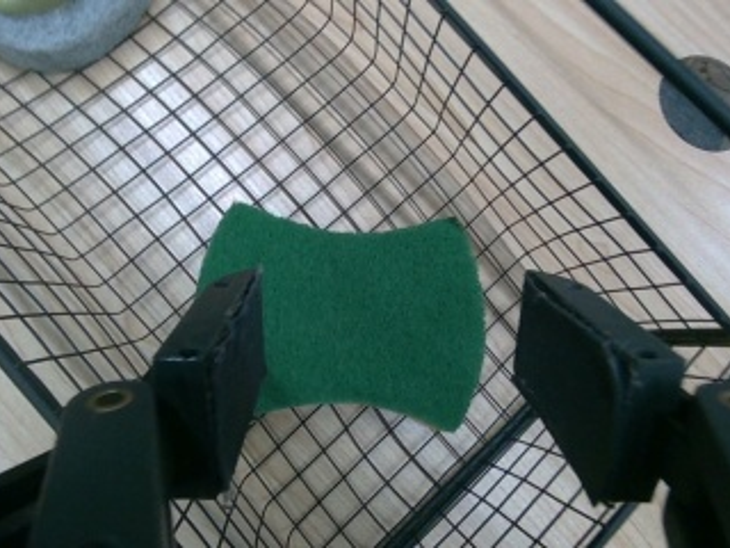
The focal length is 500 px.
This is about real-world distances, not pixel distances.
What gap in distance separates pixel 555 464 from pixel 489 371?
0.150 feet

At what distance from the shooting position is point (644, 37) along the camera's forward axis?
0.10 metres

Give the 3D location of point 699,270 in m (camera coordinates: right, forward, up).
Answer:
(0.149, 0.226, 0.002)

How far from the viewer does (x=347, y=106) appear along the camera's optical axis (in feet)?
0.70

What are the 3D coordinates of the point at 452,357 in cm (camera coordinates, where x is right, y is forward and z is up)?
(3.0, 17.2, -2.9)

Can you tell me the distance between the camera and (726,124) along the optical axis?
0.312 ft

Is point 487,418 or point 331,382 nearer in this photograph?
point 331,382

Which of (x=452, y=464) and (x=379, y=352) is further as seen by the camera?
(x=452, y=464)

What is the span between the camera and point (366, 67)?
211 millimetres

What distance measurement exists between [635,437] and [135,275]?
17.4 cm

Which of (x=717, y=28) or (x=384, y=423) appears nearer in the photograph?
(x=384, y=423)

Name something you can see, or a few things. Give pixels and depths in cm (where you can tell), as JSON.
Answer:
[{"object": "round grey disc", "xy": [692, 122]}, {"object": "green scouring sponge", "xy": [357, 320], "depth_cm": 16.9}]

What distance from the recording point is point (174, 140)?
0.20m

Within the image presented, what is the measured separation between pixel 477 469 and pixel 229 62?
19.5 centimetres

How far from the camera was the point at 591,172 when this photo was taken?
140 millimetres

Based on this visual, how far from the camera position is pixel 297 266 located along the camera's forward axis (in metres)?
0.17

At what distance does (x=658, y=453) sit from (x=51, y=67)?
0.23 meters

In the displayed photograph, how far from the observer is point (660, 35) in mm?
245
